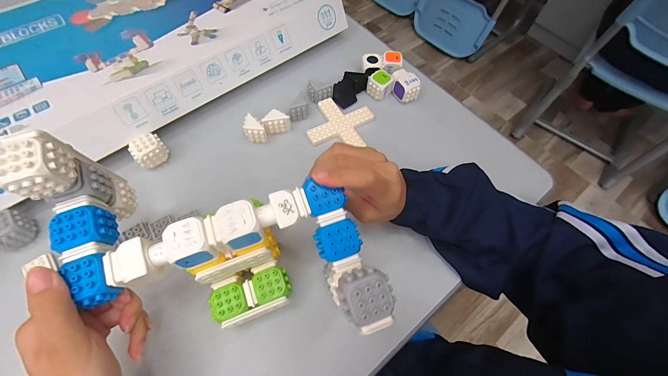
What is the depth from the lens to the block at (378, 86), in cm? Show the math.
Opposite edges: (380, 69), (380, 100)
Actual size parallel to the image plane ≈ 4.8 cm
Apparent size = 100 − 69 = 31 px
Focal length ≈ 290 px
Depth = focal length × actual size / apparent size = 290 × 4.8 / 31 = 44.9 cm
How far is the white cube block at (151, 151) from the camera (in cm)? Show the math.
Opposite edges: (138, 136), (158, 166)
Actual size parallel to the image plane ≈ 4.6 cm
Apparent size = √((158 − 138)² + (166 − 136)²) = 36 px
Depth = focal length × actual size / apparent size = 290 × 4.6 / 36 = 37.1 cm
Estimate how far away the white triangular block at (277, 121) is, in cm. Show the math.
Opposite edges: (260, 121), (290, 121)
Actual size parallel to the image plane ≈ 4.2 cm
Apparent size = 290 − 260 = 30 px
Depth = focal length × actual size / apparent size = 290 × 4.2 / 30 = 40.6 cm
